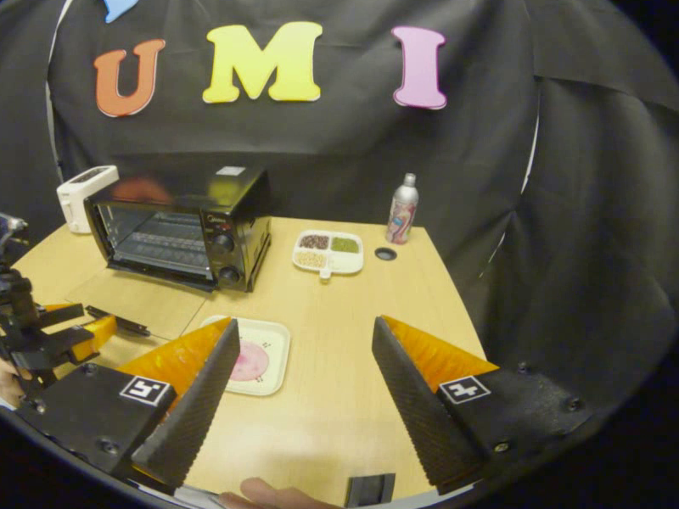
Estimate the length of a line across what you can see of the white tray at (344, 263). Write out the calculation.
Real span ~ 16.4 cm
Opposite edges: (293, 251), (363, 259)
Apparent span = sqrt((363 - 293)**2 + (259 - 251)**2) = 70 px
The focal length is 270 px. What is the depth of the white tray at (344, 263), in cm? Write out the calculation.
Distance = focal length * real span / apparent span = 270 * 16.4 / 70 = 63.3 cm
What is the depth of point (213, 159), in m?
0.826
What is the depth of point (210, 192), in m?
0.484
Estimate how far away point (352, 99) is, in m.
0.703
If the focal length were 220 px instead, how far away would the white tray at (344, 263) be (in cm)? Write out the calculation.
Distance = focal length * real span / apparent span = 220 * 16.4 / 70 = 51.5 cm
